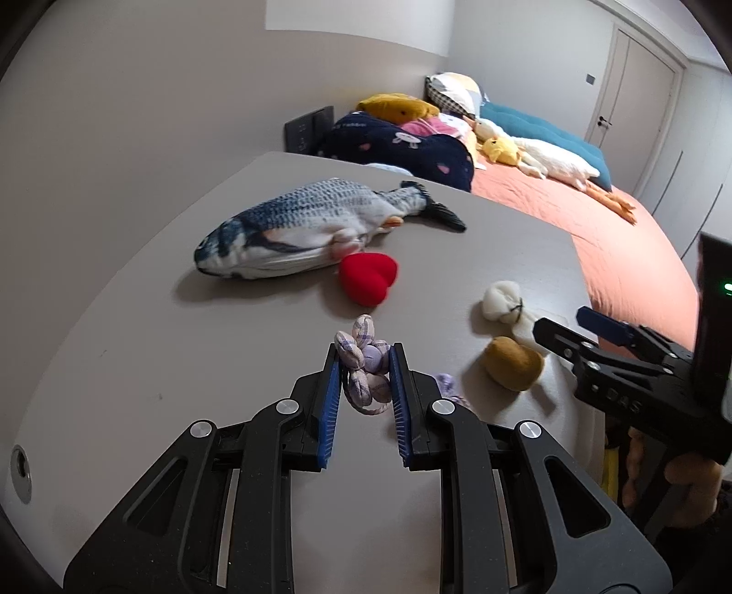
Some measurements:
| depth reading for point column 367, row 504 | 13cm |
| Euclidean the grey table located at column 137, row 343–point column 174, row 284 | 7cm |
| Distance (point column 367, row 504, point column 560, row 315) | 24cm |
